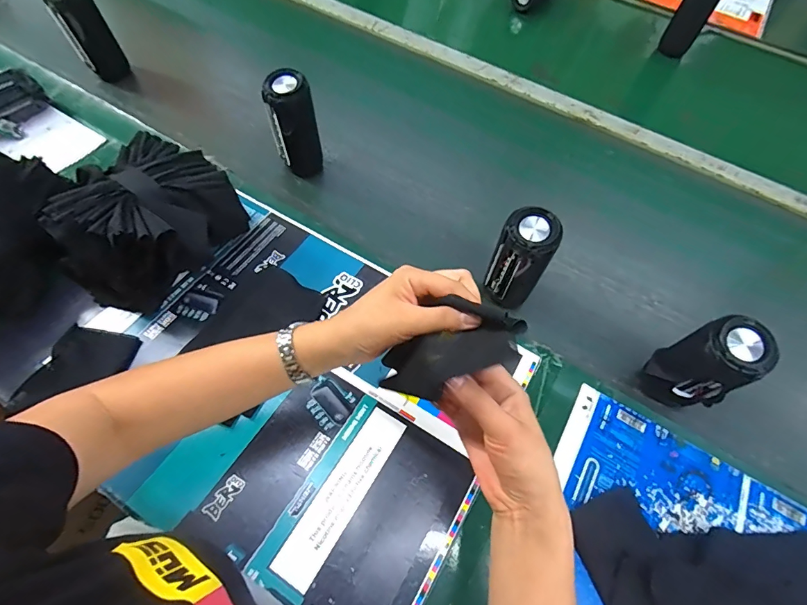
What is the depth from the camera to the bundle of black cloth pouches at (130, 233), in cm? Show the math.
Opposite edges: (71, 278), (208, 160)
True span parallel to the image plane: about 22.5 cm
Span in pixels = sqrt((208 - 71)^2 + (278 - 160)^2) = 181 px
Focal length: about 420 px
Depth = focal length * true span / span in pixels = 420 * 22.5 / 181 = 52.2 cm
